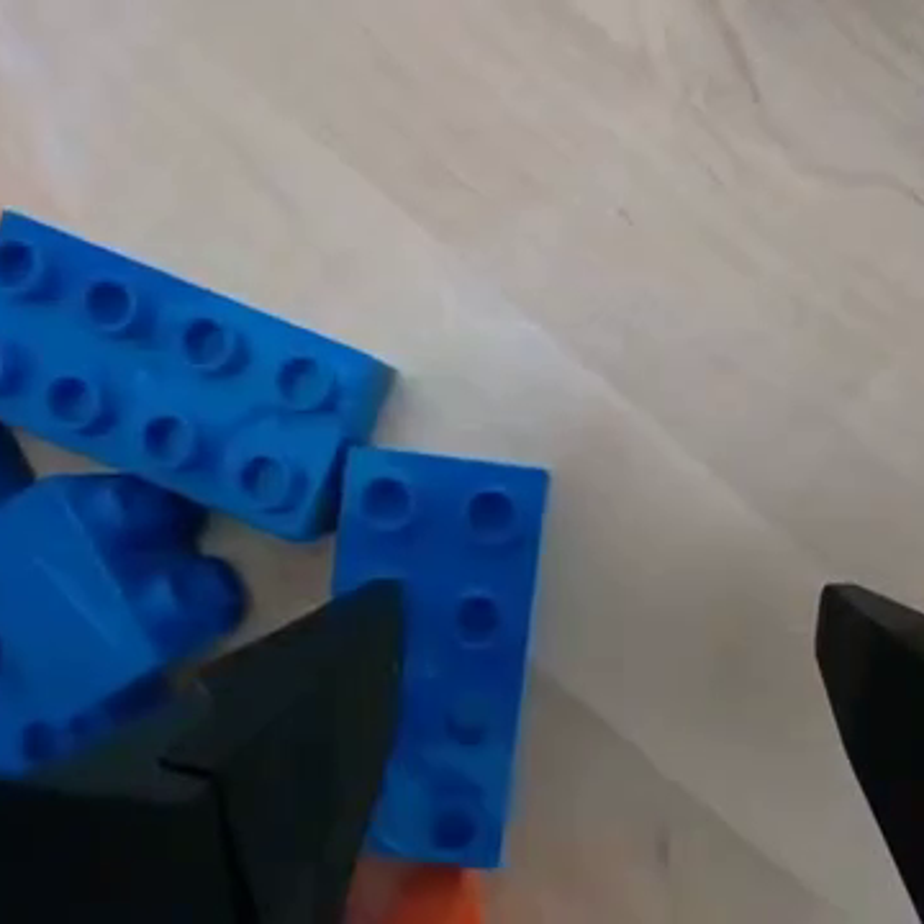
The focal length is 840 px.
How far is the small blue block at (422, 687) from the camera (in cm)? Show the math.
Actual size ~ 6.3 cm
Edge pixels: (404, 858), (448, 458)
Apparent size = sqrt((448 - 404)**2 + (858 - 458)**2) = 402 px
Distance from the camera = focal length * actual size / apparent size = 840 * 6.3 / 402 = 13.2 cm
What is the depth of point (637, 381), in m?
0.150
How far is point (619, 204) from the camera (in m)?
0.150
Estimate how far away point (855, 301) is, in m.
0.150
